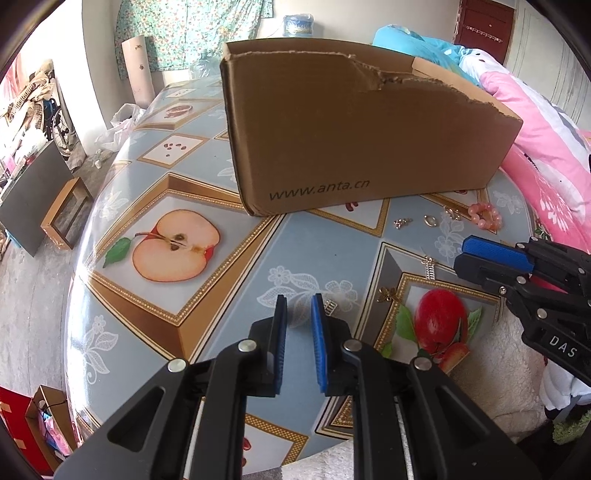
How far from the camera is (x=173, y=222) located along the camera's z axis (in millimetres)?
161

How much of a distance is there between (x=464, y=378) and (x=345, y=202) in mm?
165

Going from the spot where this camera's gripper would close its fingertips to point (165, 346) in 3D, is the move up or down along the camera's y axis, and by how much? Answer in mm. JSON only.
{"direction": "down", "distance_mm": 22}

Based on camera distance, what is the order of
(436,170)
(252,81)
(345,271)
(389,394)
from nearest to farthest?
(389,394) → (252,81) → (345,271) → (436,170)

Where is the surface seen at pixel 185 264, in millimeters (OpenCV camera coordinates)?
(-75, 11, 141)

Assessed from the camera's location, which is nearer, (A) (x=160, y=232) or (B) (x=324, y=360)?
(B) (x=324, y=360)

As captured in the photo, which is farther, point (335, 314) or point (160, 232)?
point (160, 232)

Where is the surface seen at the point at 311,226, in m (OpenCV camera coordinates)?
(0.011, -0.017, 0.166)

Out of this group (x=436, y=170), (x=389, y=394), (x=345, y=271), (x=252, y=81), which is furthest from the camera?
(x=436, y=170)

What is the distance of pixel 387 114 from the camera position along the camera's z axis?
0.112 metres

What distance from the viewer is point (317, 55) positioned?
0.077 metres

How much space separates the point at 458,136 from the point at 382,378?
0.606 feet

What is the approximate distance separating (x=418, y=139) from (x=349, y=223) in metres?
0.084

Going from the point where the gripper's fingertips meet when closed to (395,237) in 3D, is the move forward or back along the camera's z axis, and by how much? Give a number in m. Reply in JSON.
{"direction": "forward", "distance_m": 0.034}

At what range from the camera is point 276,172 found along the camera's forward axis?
135 mm

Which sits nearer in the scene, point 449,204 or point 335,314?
point 335,314

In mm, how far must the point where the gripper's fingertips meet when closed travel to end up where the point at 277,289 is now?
16

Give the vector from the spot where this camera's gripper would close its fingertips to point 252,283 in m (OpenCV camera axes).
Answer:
(-0.027, -0.014, 0.008)

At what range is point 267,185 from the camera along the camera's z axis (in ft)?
0.468

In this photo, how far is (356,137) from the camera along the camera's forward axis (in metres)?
0.125

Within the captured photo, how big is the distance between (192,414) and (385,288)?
0.130 m

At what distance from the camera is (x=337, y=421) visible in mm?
95

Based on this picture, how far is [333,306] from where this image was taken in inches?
5.22

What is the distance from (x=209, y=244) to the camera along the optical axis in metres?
0.152

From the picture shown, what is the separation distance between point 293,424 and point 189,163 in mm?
240

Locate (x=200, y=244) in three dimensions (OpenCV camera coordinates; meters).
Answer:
(-0.068, -0.004, 0.152)

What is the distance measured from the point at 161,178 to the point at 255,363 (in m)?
0.203
